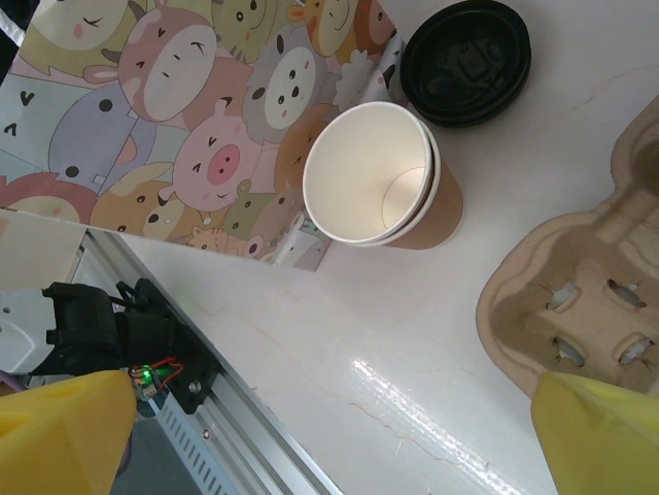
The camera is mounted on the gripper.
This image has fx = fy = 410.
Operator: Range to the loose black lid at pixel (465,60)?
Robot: About 12.0 inches
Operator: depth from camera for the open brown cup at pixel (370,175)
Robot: About 12.1 inches
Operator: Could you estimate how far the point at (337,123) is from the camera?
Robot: About 10.2 inches
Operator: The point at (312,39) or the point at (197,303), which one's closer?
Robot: The point at (312,39)
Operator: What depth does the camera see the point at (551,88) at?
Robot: About 11.3 inches
